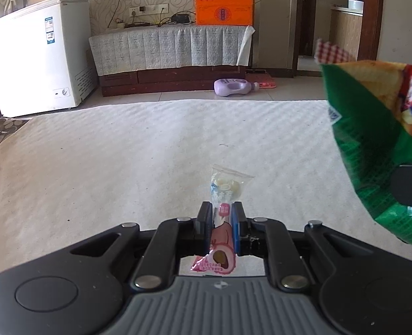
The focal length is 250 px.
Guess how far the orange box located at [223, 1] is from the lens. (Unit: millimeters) 1458
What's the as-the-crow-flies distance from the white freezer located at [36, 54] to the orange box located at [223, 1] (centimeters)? 144.2
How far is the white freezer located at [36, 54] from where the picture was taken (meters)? 1.383
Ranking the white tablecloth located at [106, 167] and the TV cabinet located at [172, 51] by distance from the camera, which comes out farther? TV cabinet
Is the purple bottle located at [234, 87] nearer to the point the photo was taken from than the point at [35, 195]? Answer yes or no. no
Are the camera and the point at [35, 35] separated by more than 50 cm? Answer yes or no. yes
